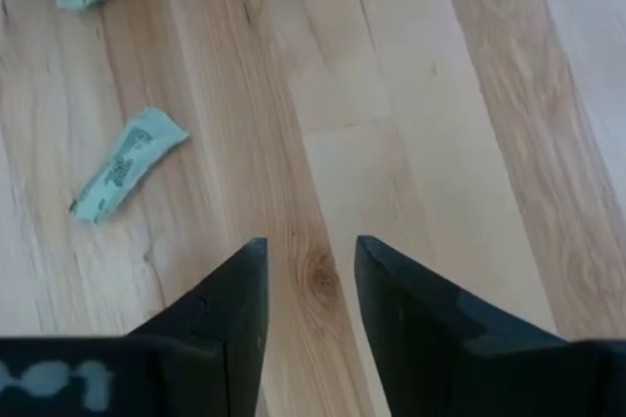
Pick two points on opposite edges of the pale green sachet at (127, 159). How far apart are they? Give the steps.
True span ≈ 5.8 cm
Edge pixels: (73, 214), (169, 118)
Span in pixels = sqrt((169 - 73)^2 + (214 - 118)^2) = 136 px
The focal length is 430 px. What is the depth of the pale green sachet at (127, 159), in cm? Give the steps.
Depth = focal length * true span / span in pixels = 430 * 5.8 / 136 = 18.3 cm
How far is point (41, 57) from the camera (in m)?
0.198
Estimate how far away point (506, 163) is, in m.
0.197
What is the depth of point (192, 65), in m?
0.200
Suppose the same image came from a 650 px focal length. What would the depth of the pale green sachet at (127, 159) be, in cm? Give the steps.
Depth = focal length * true span / span in pixels = 650 * 5.8 / 136 = 27.7 cm
